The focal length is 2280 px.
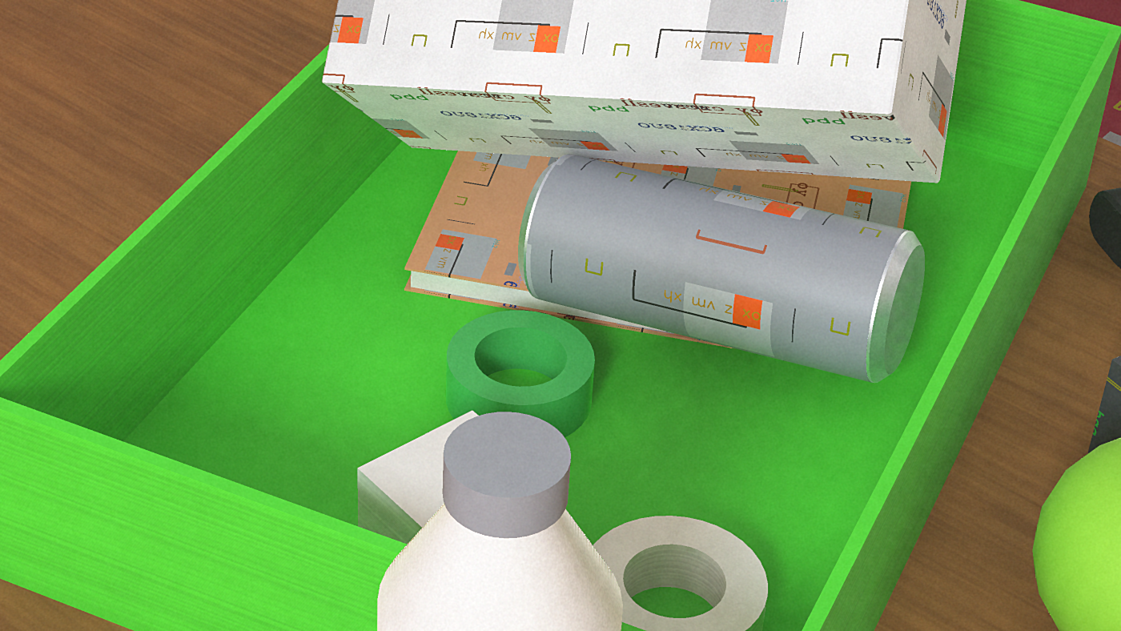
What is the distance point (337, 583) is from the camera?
0.65 metres

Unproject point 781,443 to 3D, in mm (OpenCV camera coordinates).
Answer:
(76, 44, 785)

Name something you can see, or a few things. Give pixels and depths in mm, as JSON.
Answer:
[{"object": "can", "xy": [722, 267], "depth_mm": 765}]

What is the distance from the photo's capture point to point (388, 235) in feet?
2.85

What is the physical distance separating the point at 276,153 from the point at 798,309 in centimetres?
19.7

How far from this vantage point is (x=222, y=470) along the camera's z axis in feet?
2.50

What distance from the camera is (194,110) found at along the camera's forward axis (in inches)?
36.70

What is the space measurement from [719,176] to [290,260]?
0.561 ft

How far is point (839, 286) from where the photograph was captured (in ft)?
2.46

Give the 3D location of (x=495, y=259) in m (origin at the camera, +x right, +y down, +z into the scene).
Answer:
(-0.024, -0.021, 0.841)

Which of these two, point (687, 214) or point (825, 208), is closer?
point (687, 214)

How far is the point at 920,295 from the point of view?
2.587 ft

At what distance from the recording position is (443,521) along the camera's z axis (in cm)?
54.5

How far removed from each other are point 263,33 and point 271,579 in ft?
1.24

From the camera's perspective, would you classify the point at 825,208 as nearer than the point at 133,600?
No

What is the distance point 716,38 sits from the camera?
72.8 centimetres

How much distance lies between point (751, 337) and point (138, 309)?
20.5cm

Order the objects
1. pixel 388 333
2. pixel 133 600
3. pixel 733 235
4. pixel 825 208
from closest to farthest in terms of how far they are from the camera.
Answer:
1. pixel 133 600
2. pixel 733 235
3. pixel 388 333
4. pixel 825 208
